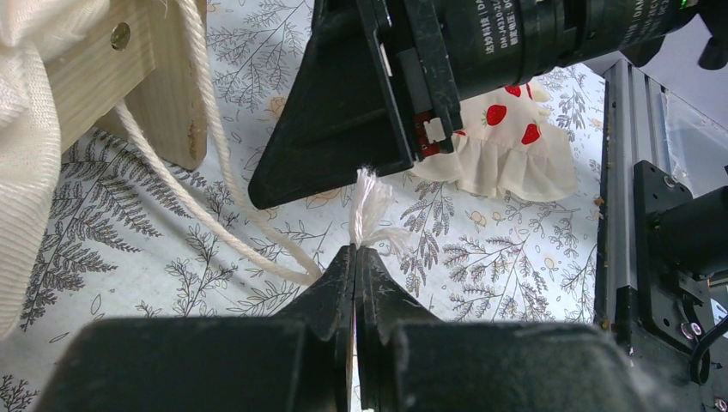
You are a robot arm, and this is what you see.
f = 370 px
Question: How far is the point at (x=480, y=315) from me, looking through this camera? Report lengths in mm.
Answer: approximately 243 millimetres

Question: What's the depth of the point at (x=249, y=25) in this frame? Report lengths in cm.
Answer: approximately 29 centimetres

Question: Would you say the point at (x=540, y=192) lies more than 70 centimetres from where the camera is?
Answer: no

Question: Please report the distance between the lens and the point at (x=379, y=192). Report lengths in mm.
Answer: approximately 151 millimetres

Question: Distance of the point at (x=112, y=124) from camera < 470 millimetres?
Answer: yes

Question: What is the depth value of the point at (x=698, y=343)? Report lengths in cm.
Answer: approximately 28 centimetres

